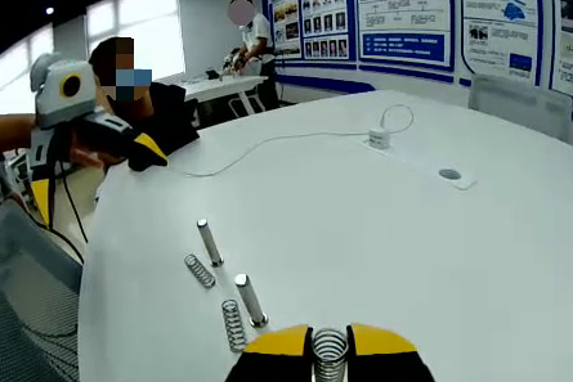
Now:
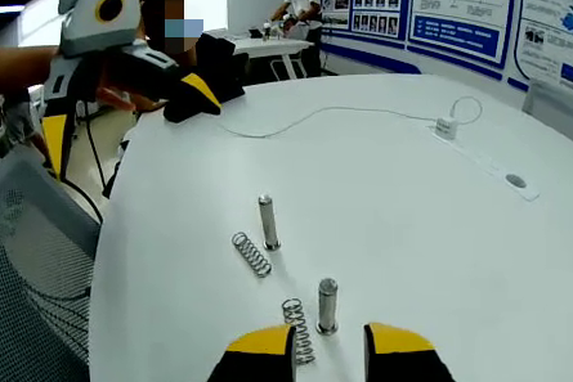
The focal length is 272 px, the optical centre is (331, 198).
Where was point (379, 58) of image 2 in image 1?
[333, 82]
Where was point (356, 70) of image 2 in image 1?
[312, 96]
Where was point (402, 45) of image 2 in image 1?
[354, 65]
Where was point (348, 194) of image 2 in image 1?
[282, 213]
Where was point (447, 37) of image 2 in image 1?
[395, 50]
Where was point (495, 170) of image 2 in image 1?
[429, 169]
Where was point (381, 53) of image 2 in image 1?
[335, 76]
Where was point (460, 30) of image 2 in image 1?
[407, 41]
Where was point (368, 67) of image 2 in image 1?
[324, 92]
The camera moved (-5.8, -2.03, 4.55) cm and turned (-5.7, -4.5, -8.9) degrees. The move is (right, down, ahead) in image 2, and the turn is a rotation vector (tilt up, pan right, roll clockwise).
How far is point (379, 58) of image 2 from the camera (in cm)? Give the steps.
In image 1: (333, 82)
Lens distortion: too large to triangulate
Depth: about 307.4 cm
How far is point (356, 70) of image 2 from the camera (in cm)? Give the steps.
In image 1: (312, 96)
Lens distortion: too large to triangulate
Depth: about 359.0 cm
